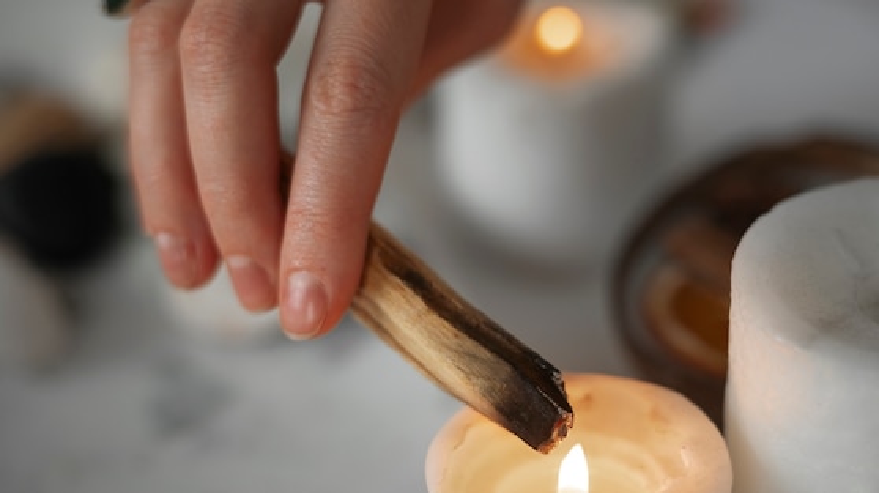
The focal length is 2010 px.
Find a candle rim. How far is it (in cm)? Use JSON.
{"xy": [690, 446], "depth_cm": 39.4}
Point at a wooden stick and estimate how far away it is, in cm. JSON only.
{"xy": [459, 344], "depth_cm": 40.1}
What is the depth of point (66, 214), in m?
0.57
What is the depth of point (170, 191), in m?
0.47
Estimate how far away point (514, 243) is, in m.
0.56
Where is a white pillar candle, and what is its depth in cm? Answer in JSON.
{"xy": [556, 122], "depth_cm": 54.9}
